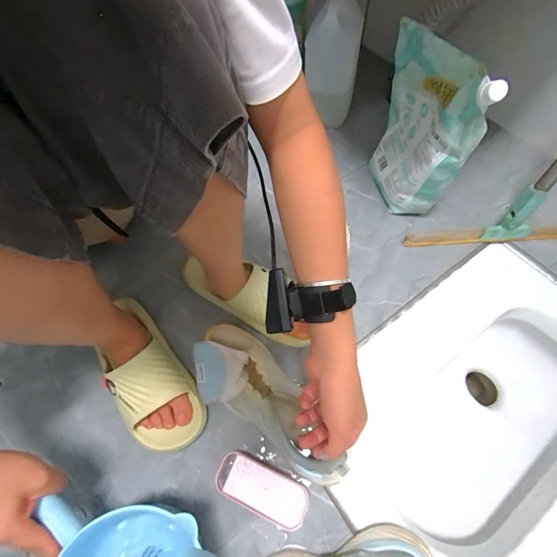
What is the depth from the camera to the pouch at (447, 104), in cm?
53.3
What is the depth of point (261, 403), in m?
0.372
